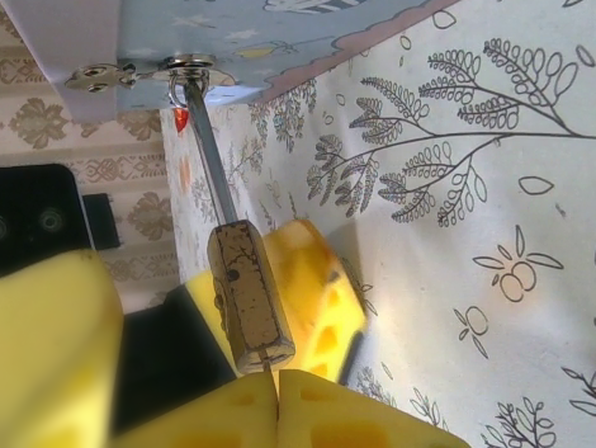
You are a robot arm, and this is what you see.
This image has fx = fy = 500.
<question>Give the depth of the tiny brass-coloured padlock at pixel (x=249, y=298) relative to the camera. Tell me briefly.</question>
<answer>Its depth is about 4 inches.</answer>
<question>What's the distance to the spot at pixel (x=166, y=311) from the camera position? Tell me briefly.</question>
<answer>7 inches.</answer>
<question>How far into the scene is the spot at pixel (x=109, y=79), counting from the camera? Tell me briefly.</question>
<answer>Roughly 5 inches.</answer>
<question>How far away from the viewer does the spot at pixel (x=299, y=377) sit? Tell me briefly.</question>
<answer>It's about 3 inches away.</answer>
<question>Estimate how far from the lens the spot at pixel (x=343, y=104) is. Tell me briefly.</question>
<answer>Looks like 5 inches.</answer>
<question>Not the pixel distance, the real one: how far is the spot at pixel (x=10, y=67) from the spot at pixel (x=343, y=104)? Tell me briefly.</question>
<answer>26 inches</answer>
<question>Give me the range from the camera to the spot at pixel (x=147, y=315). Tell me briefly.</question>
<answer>Looks like 7 inches.</answer>
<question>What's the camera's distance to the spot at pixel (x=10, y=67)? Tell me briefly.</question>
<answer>The camera is 25 inches from the spot at pixel (x=10, y=67).</answer>
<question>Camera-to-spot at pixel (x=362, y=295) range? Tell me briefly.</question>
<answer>Its depth is about 6 inches.</answer>
